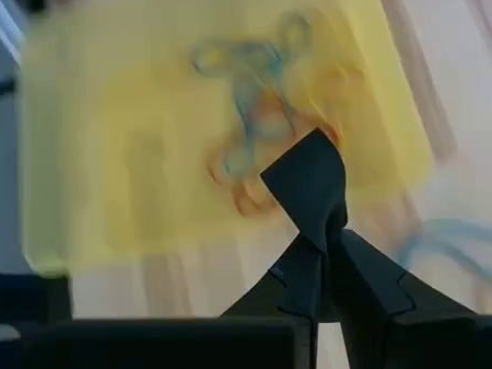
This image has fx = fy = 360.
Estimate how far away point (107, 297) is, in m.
0.28
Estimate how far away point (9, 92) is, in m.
1.33
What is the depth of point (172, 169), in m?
0.29
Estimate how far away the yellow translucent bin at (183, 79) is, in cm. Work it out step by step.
Actual size ~ 31.5 cm
Opposite edges: (21, 151), (399, 64)
Size in the image = sqrt((399 - 21)**2 + (151 - 64)**2) = 388 px
Depth = focal length * actual size / size in the image = 360 * 31.5 / 388 = 29.2 cm
